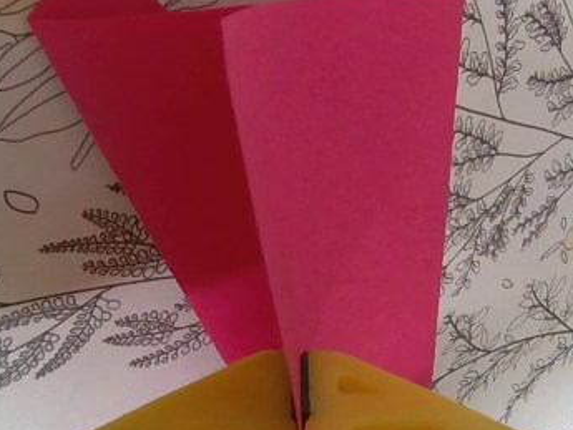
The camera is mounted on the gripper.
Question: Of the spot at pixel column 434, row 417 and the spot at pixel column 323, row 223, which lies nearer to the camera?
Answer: The spot at pixel column 434, row 417.

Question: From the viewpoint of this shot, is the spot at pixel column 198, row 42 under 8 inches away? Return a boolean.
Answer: True

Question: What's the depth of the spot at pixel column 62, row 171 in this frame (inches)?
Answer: 4 inches.

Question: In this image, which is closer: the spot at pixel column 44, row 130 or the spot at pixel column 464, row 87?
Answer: The spot at pixel column 44, row 130.

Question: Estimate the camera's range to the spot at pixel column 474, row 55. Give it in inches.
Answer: 5 inches.

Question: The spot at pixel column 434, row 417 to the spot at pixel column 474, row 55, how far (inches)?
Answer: 3 inches.

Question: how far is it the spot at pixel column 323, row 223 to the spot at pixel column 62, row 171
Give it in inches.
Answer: 2 inches.

